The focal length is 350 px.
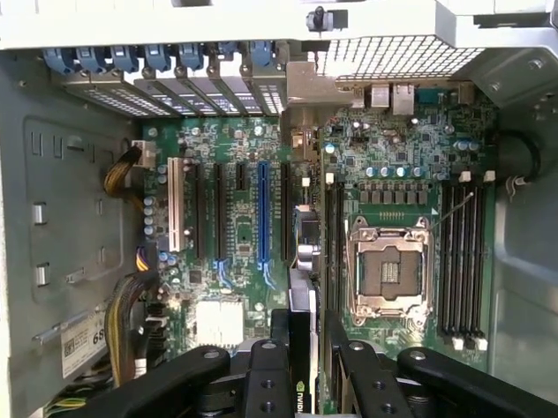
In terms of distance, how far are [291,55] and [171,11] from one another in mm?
78

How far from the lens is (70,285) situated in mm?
240

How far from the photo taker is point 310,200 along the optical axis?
12.30 inches

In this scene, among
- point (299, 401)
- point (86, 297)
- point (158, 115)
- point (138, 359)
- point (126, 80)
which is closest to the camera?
point (299, 401)

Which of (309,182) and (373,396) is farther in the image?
(309,182)

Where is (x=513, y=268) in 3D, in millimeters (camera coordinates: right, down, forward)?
(194, 49, 285)

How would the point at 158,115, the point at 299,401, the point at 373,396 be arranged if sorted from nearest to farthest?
1. the point at 373,396
2. the point at 299,401
3. the point at 158,115

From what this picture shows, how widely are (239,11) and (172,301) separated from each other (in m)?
0.263

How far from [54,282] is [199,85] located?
0.524 ft

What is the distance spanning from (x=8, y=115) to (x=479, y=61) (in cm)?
29.0

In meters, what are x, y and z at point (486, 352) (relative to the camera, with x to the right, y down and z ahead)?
(0.191, 0.131, 0.314)

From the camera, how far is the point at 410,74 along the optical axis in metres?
0.263

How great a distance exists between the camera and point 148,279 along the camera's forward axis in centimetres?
27.0

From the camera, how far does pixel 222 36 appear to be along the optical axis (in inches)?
6.62

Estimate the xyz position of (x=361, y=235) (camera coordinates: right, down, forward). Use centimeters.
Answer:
(7.4, 2.4, 31.2)

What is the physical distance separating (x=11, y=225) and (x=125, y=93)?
0.362 ft

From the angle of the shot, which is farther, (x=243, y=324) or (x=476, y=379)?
(x=243, y=324)

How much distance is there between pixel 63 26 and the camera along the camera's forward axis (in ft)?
0.569

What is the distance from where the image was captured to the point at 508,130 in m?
0.283

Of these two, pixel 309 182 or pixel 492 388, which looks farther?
pixel 309 182

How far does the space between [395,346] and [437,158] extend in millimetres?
176

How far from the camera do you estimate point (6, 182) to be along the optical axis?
7.49 inches

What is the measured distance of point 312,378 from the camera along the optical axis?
0.150 m
